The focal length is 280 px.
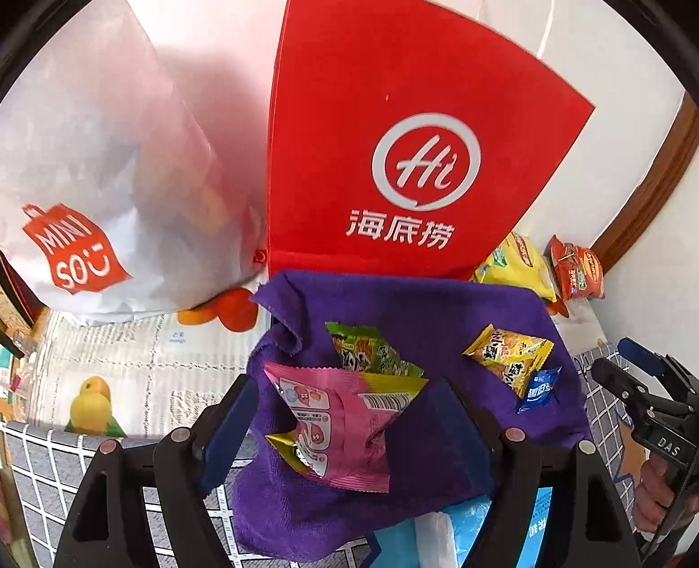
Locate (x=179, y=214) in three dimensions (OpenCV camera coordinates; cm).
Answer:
(-11.4, -4.9, 15.8)

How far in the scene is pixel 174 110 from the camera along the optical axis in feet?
0.430

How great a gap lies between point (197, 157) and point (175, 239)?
0.205 feet

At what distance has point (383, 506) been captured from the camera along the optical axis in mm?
141

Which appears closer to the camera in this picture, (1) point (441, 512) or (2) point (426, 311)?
(1) point (441, 512)

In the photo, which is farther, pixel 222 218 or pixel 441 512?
pixel 222 218

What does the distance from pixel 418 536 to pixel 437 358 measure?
0.551ft

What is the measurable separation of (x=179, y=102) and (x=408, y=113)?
0.517 ft

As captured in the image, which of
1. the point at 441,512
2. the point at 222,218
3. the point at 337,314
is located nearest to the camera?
the point at 441,512

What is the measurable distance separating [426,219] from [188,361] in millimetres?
236

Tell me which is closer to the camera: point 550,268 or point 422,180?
point 422,180

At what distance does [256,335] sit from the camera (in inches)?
9.33

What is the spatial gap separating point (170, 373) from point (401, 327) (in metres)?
0.219

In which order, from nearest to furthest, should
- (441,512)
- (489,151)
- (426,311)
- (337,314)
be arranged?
(441,512) < (489,151) < (337,314) < (426,311)

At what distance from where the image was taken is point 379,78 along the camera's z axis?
5.08 inches

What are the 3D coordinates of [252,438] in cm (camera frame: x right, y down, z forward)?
(-7.2, 11.2, 17.2)

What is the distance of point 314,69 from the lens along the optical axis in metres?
0.120

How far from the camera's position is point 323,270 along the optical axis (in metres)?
0.257

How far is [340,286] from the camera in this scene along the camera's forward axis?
257mm

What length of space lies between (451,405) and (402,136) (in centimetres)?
16.0

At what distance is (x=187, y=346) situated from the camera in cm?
21.1

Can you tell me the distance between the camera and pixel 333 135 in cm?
15.9

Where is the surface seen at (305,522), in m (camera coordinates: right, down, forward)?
(-0.026, 0.141, 0.119)
